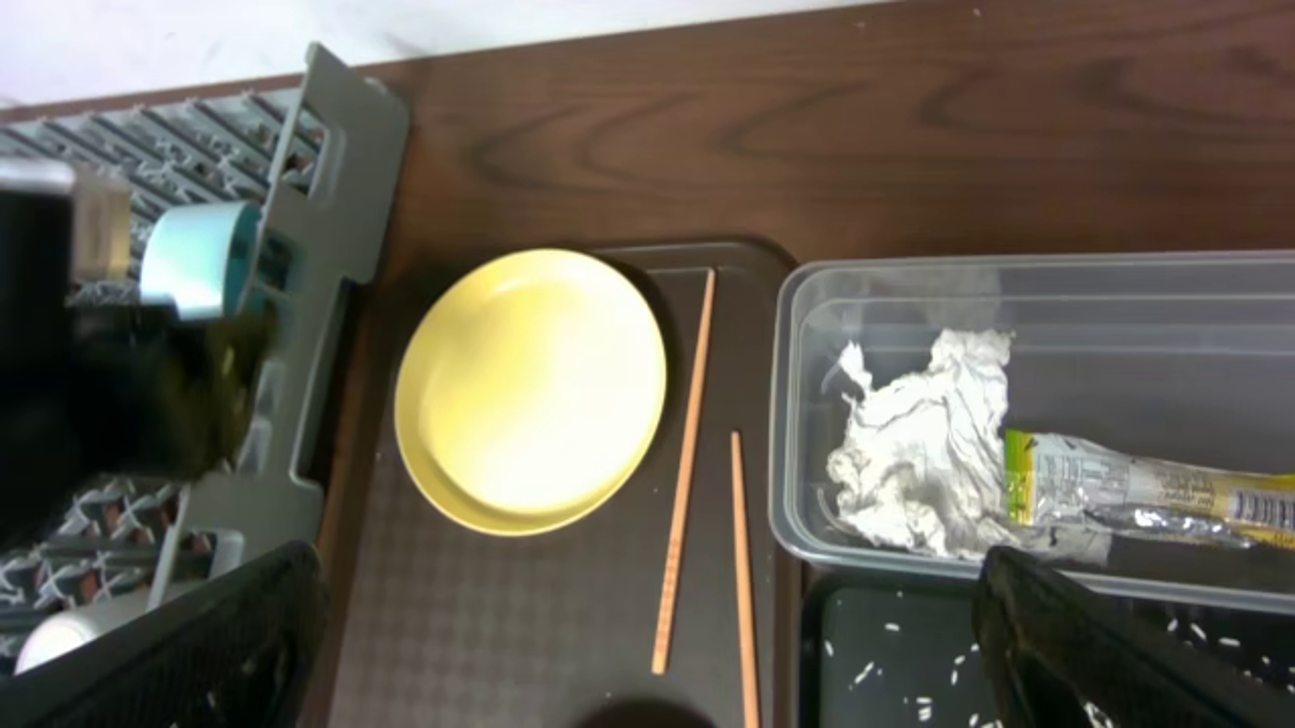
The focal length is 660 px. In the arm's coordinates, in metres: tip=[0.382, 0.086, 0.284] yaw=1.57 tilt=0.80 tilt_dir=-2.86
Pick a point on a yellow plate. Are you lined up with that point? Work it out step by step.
Yellow plate: at (533, 367)
Spot straight below the gripper: (791, 593)
Gap right in the picture ≈ -0.158 m
Gap up in the picture ≈ 0.142 m
Picture right, in the arm's axes = (cos(yaw), sin(yaw)) = (cos(1.57), sin(1.57)) = (0.001, 1.000)
Picture up, in the arm's axes = (-sin(yaw), cos(yaw)) = (-1.000, 0.001)
Move = gap right × picture right + gap up × picture up = -0.158 × (0.001, 1.000) + 0.142 × (-1.000, 0.001) = (-0.142, -0.158) m
New position = tip + move = (0.382, 0.086) + (-0.142, -0.158) = (0.240, -0.072) m
Distance to move = √((-0.142)² + (-0.158)²) = 0.212 m
Lined up (within 0.02 m)? 0.212 ≥ 0.02, so no
